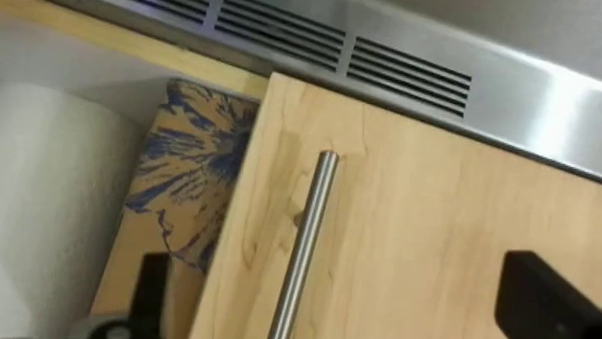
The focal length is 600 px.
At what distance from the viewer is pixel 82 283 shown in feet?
1.53

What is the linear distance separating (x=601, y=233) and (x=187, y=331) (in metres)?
0.28

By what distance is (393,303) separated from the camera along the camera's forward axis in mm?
369

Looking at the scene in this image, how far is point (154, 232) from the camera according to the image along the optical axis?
0.36 metres

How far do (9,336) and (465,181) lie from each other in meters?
0.34

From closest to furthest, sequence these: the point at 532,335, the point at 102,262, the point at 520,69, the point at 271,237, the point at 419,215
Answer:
the point at 532,335
the point at 271,237
the point at 419,215
the point at 520,69
the point at 102,262

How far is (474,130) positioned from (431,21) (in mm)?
77

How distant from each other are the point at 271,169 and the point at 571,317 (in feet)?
0.82

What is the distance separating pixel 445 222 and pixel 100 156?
0.898ft

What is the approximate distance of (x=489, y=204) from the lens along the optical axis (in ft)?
1.32

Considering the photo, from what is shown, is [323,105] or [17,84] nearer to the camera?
[323,105]

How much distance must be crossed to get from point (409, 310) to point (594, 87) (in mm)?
199

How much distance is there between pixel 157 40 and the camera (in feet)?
1.28

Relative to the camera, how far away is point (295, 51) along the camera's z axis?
1.276 ft

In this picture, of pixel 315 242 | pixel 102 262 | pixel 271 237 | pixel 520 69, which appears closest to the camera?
pixel 315 242

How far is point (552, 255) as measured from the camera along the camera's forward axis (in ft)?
1.33

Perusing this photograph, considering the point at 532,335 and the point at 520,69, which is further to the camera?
the point at 520,69

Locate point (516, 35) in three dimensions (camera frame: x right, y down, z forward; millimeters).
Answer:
(136, -85, 417)

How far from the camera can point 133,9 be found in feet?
1.22

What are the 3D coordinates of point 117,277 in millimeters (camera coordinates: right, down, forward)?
(-111, 65, 352)

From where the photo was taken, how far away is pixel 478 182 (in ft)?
1.32

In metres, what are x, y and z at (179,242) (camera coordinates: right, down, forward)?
(-0.075, 0.045, 0.366)

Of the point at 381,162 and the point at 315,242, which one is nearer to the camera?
the point at 315,242
